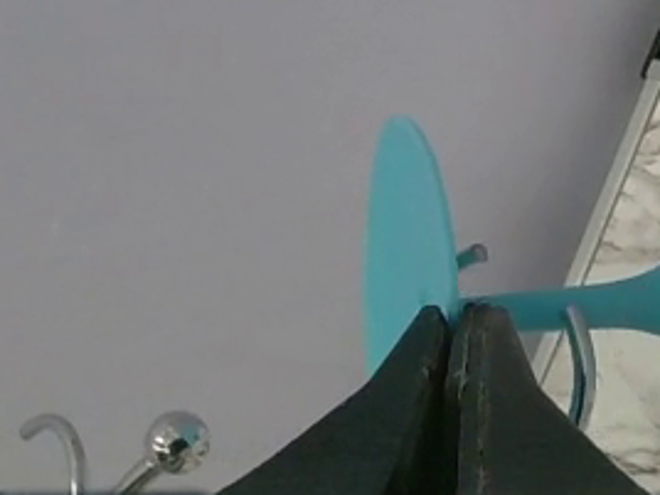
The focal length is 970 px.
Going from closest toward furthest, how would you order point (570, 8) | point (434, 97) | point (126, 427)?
point (126, 427) → point (434, 97) → point (570, 8)

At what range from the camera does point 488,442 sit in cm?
8.9

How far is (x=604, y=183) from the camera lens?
1.607 ft

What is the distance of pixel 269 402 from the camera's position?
1.443 feet

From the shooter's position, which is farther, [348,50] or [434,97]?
[434,97]

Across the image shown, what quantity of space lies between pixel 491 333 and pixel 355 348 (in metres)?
0.334

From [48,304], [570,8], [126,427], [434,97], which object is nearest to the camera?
[48,304]

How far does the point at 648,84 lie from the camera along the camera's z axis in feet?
1.572

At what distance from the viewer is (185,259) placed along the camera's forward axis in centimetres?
39.9

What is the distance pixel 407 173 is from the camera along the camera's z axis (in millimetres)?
165

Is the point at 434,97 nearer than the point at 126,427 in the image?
No

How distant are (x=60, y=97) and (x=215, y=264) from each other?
0.299 feet

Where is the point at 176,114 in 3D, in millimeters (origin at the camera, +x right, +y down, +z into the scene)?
(-57, -51, 380)

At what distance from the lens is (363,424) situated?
96 mm

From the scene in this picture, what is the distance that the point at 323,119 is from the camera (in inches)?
16.36

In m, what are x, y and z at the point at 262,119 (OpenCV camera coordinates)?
(-0.026, -0.052, 0.401)

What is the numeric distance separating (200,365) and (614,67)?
26.1 centimetres

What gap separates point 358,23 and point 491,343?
0.310 meters

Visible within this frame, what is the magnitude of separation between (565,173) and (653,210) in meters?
0.067

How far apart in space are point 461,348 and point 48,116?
0.267m

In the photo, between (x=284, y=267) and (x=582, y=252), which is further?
(x=582, y=252)

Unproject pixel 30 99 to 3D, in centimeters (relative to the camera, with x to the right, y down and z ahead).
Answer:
(-10.1, -5.1, 35.2)

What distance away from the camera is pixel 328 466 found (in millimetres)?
87
